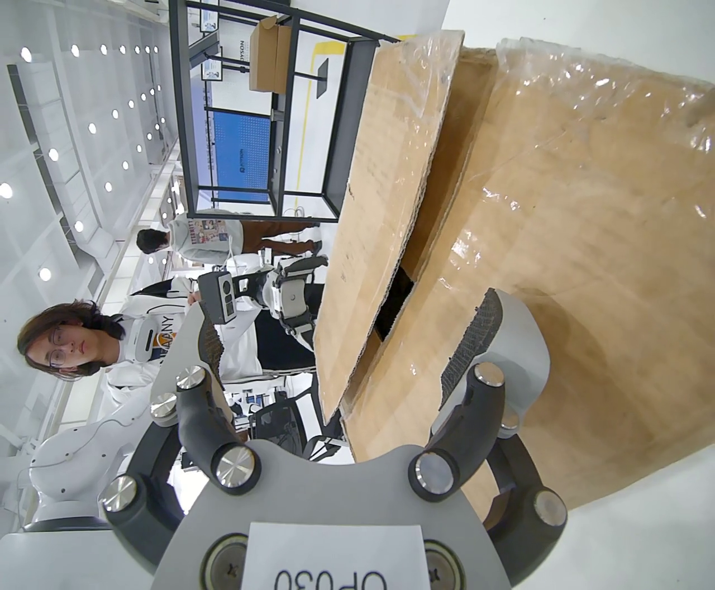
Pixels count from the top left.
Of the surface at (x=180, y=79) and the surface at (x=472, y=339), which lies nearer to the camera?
surface at (x=472, y=339)

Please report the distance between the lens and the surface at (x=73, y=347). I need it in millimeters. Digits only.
817

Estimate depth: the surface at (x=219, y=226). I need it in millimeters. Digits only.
2088

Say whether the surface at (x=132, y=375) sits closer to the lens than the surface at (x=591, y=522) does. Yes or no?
No

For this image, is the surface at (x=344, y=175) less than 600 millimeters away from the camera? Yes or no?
No

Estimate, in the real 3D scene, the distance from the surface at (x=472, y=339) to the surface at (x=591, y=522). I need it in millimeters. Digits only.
276

